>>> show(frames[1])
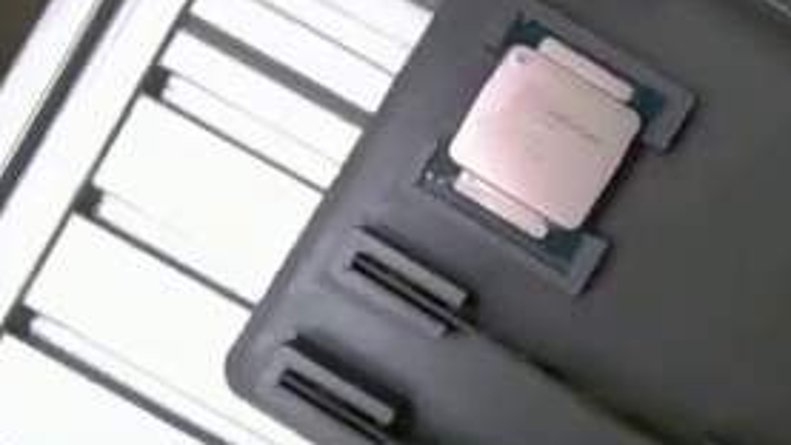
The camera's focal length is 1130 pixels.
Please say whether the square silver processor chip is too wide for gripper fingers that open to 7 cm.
no
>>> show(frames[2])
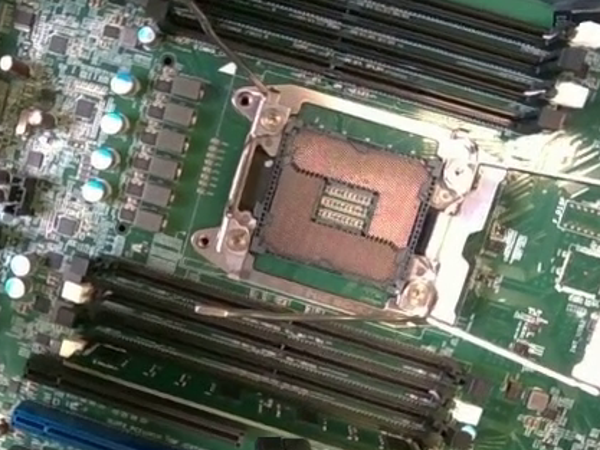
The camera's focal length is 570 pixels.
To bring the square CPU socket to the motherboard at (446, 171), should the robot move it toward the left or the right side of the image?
right
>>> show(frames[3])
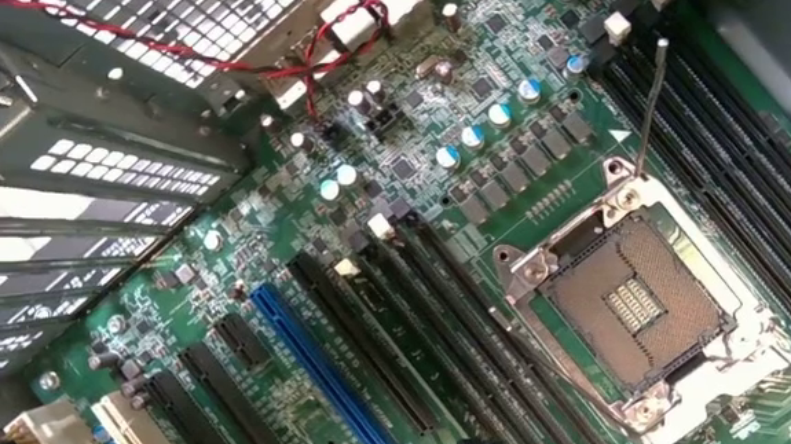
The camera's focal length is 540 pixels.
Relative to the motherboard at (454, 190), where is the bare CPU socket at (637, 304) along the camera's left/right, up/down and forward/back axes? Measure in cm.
7.3 cm right, then 4.6 cm down, then 0.7 cm back
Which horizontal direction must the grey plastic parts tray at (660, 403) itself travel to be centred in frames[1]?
left
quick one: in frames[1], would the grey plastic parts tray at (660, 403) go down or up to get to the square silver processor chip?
up
